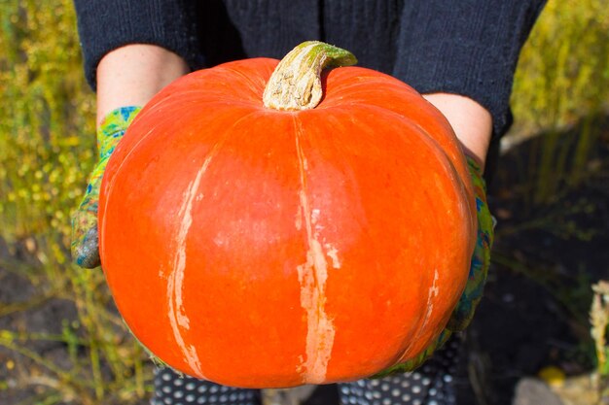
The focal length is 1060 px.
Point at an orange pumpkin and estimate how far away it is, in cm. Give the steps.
Position in the image: (286, 223)
Opposite edges: (99, 235), (473, 212)
Apparent size = sqrt((473 - 99)^2 + (235 - 212)^2) = 375 px
Real size: about 26.5 cm
Distance from the camera = focal length * real size / apparent size = 1060 * 26.5 / 375 = 74.9 cm
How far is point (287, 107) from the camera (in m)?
0.787
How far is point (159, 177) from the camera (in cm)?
75.0
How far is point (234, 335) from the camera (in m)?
0.745
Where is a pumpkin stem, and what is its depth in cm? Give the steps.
Position in the image: (303, 76)
Opposite edges: (265, 106), (340, 48)
Apparent size = sqrt((340 - 265)^2 + (106 - 48)^2) = 95 px
Real size: about 7.1 cm
Distance from the camera = focal length * real size / apparent size = 1060 * 7.1 / 95 = 79.2 cm
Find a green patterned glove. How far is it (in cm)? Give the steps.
Position in the image: (472, 281)
Opposite edges: (411, 370), (482, 172)
Apparent size = sqrt((482 - 411)^2 + (370 - 172)^2) = 210 px
Real size: about 17.1 cm
Distance from the camera = focal length * real size / apparent size = 1060 * 17.1 / 210 = 86.3 cm
